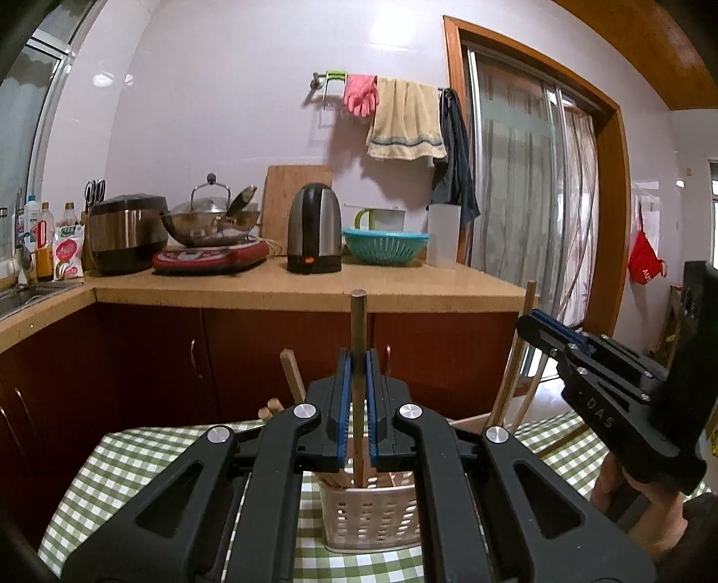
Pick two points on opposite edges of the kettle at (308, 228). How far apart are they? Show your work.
Real span ≈ 14.1 cm
Edges: (287, 228), (341, 228)
Span in pixels = 341 − 287 = 54 px
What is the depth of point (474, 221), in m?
1.218
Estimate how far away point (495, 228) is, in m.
1.389
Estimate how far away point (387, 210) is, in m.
0.883
